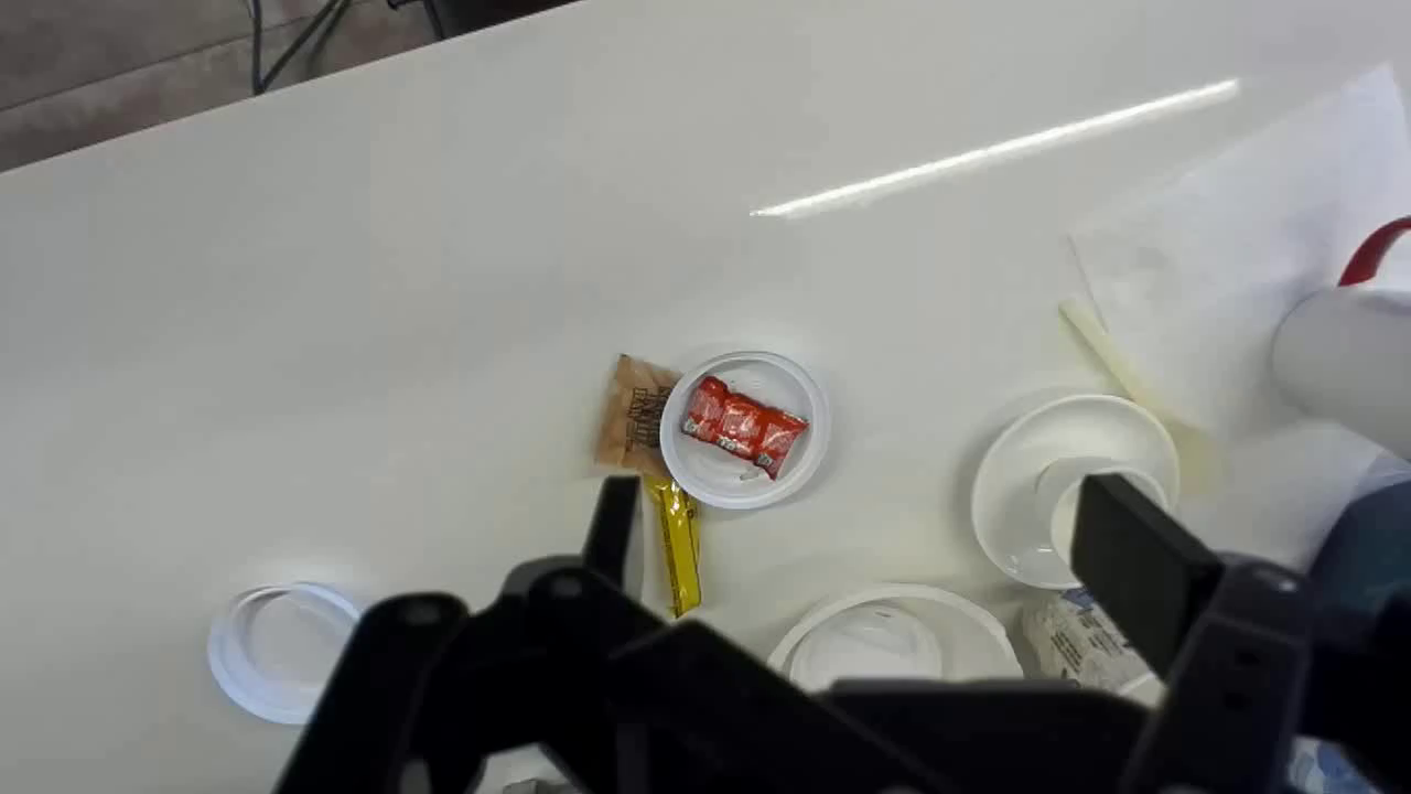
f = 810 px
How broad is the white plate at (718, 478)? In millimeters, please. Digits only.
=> 94
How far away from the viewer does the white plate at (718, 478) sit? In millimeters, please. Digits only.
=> 452
